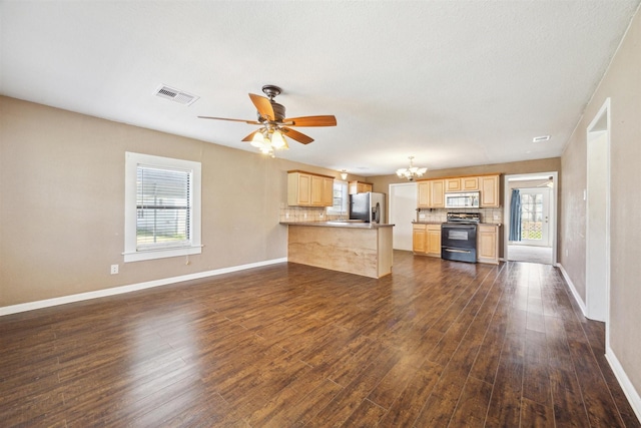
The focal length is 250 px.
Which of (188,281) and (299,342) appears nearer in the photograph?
(299,342)

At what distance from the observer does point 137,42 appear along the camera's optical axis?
6.26ft

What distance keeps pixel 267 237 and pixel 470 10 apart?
4927mm

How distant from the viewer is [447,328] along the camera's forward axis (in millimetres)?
2525

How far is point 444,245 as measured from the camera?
6.41 meters

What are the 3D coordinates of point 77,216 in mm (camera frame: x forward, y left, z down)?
(3287, 3214, 27)

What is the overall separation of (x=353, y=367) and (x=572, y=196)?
4438mm

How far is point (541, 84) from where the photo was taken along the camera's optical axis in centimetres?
247

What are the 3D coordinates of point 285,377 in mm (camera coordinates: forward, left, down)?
(1765, 245, 1160)

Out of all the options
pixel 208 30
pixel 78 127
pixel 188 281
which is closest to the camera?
pixel 208 30

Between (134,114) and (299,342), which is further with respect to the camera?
(134,114)

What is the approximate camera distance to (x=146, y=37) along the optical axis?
1.86 meters

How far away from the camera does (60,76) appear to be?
7.91 feet

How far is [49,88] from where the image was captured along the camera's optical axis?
264 centimetres

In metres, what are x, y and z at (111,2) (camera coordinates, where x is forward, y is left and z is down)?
(1.56, 1.31, -1.33)

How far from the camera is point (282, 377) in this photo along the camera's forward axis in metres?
1.77

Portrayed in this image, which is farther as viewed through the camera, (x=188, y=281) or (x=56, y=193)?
(x=188, y=281)

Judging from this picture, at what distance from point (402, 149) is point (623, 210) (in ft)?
11.6

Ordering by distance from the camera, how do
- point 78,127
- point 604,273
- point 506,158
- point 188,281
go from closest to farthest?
point 604,273 < point 78,127 < point 188,281 < point 506,158

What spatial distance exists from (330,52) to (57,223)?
12.7 feet

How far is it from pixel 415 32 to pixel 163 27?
178 cm

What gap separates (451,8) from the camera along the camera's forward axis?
156cm

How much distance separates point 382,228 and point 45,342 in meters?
4.35
